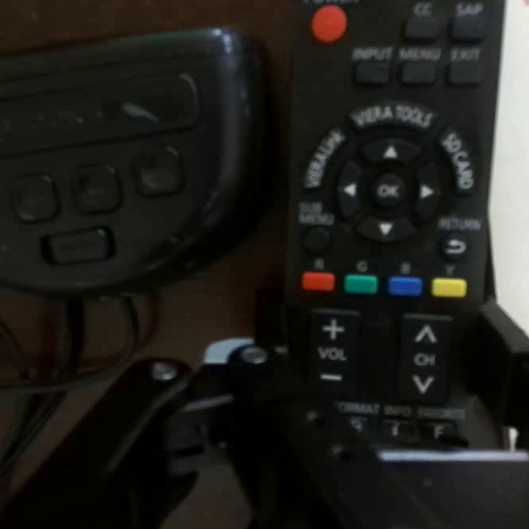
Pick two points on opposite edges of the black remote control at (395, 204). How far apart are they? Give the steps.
True size ≈ 4.7 cm
Endpoints: (291, 200), (487, 208)
Apparent size = √((487 - 291)² + (208 - 200)²) = 196 px
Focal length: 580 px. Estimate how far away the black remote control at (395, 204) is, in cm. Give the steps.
Depth = focal length · true size / apparent size = 580 · 4.7 / 196 = 13.9 cm
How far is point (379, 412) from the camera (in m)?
0.146
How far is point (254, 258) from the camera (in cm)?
17.6
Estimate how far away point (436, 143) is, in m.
0.137
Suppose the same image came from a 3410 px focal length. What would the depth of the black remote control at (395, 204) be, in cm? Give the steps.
Depth = focal length · true size / apparent size = 3410 · 4.7 / 196 = 81.8 cm
